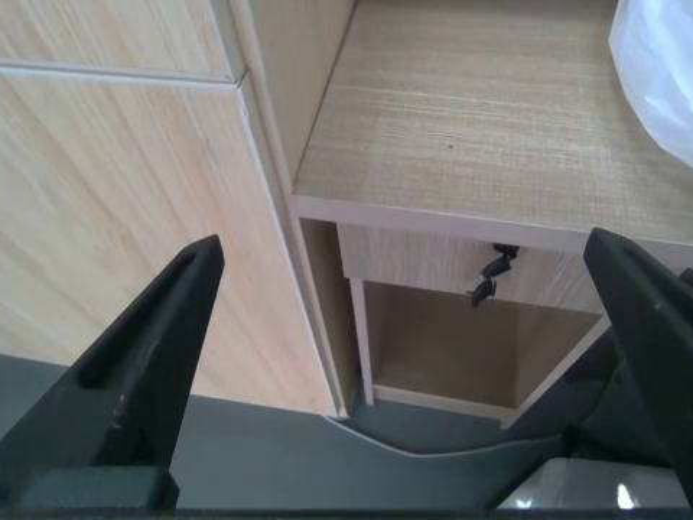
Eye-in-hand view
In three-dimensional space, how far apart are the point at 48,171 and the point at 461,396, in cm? 70.4 cm
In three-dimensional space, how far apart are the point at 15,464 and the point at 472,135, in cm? 37.2 cm
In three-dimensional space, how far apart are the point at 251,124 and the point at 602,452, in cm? 90.2 cm
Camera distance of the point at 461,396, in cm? 82.8 cm
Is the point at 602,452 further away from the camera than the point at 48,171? yes
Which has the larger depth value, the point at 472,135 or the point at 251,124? the point at 472,135
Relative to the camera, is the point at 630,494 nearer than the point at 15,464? no
